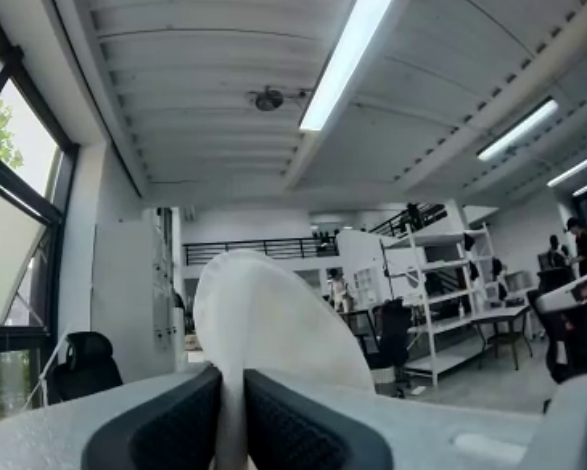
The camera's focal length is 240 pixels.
Query: Next: depth of the spot at (143,202) minus depth of the spot at (61,131).
Result: around 1.44m
Query: Which is nearer in depth, the spot at (344,100) or the spot at (198,55)?
Result: the spot at (198,55)
Query: Which one is more distant from the lens: the spot at (351,37) or the spot at (229,49)?
Result: the spot at (229,49)
